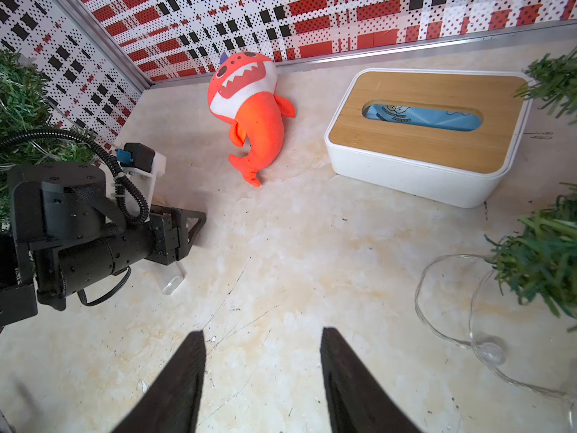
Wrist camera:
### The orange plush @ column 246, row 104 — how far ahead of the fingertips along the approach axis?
about 0.345 m

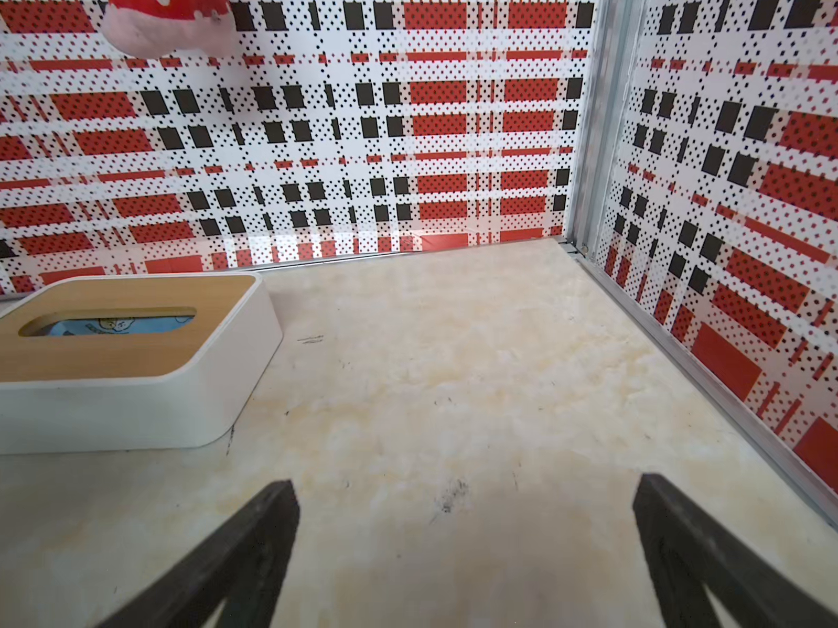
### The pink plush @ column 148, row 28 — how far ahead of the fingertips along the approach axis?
about 0.261 m

